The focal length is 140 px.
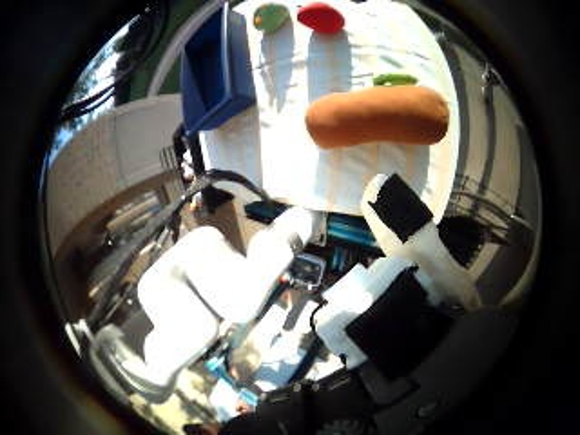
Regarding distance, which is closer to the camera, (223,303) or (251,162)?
(223,303)

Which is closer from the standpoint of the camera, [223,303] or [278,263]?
[223,303]

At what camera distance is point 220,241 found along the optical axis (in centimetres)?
22.1

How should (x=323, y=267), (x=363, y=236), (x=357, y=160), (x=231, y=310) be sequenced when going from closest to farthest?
1. (x=231, y=310)
2. (x=357, y=160)
3. (x=363, y=236)
4. (x=323, y=267)

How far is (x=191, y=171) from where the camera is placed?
2.383 feet

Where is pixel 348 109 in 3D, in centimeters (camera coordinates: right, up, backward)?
(6.8, 11.9, -12.3)

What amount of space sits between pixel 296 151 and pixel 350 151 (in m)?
0.109

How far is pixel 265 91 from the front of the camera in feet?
0.765

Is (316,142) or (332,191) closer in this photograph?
(316,142)

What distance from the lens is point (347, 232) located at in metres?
0.361

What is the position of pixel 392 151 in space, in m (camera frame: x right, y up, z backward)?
(0.164, 0.100, -0.173)

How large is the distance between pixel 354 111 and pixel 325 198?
0.589 feet

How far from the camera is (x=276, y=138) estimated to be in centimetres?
27.7

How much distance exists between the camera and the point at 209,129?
13.18 inches

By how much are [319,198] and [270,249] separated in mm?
145

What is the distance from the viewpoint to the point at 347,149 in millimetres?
214

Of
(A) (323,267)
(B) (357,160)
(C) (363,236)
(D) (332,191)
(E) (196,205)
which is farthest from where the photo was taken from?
(E) (196,205)

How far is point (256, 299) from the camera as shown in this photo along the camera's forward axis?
18.2 cm

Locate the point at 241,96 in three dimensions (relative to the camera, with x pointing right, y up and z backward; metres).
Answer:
(-0.093, 0.234, -0.211)

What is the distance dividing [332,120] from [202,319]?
0.336m

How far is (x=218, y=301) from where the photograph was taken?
0.551ft

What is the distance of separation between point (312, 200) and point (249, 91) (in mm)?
280
